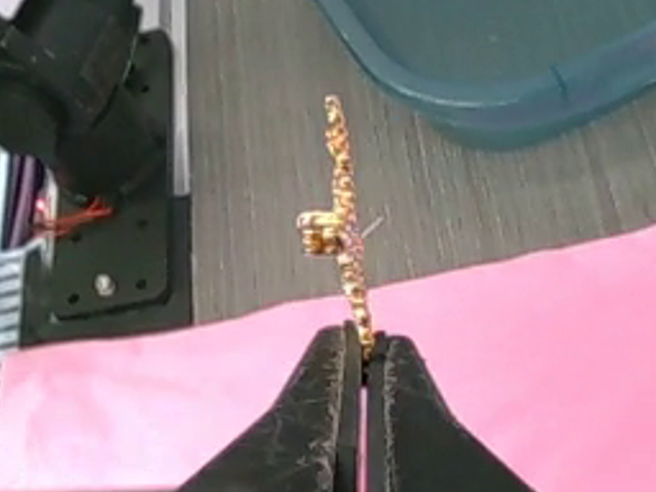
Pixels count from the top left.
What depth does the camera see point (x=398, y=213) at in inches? 21.5 in.
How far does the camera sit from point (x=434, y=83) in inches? 19.1 in.
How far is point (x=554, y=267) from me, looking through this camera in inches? 19.8 in.
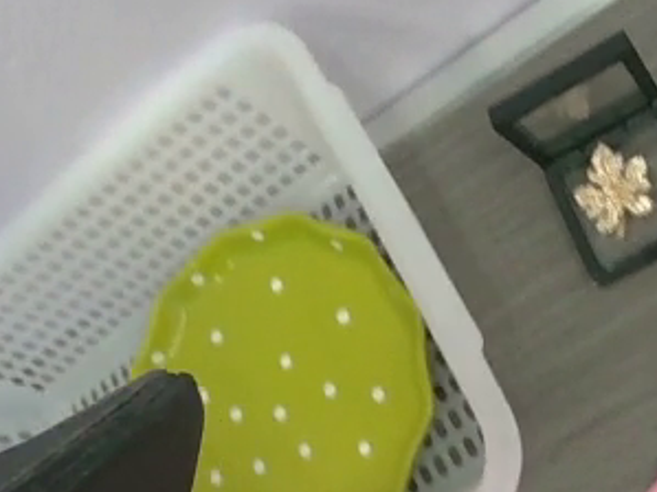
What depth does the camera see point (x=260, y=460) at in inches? 18.7 in.
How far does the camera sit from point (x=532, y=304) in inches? 16.8 in.
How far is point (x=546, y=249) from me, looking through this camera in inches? 16.9 in.
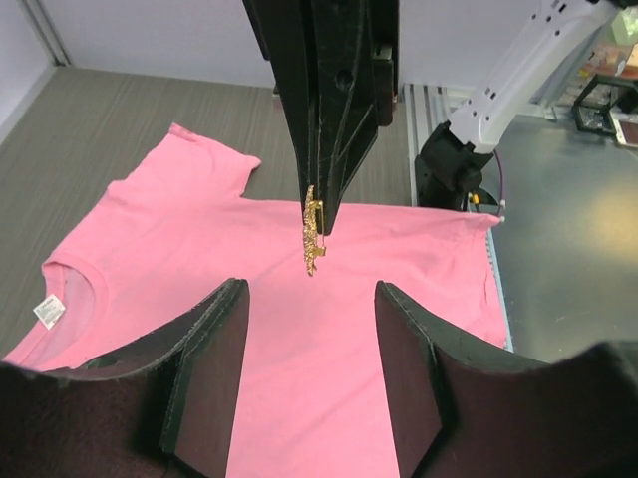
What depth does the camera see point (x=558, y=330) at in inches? 21.3 in.
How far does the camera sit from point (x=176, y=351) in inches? 3.2 in.
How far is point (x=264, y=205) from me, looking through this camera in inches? 24.2 in.
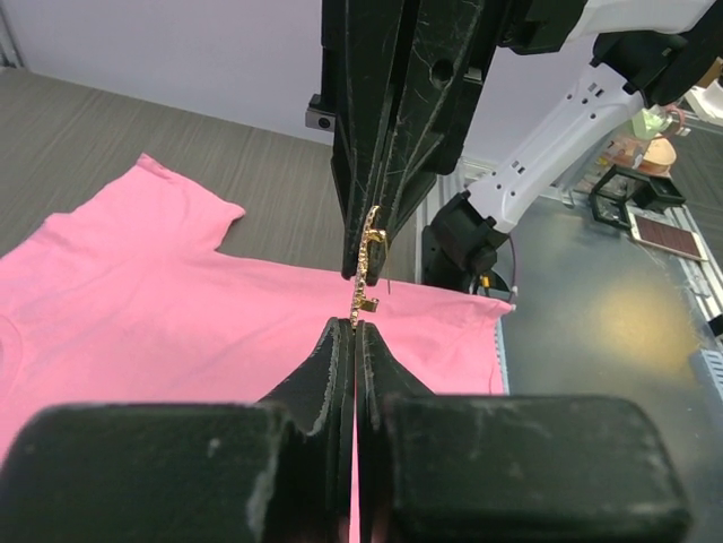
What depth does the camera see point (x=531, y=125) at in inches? 30.6 in.
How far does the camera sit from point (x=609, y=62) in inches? 17.1 in.
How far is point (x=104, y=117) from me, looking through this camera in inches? 27.5 in.
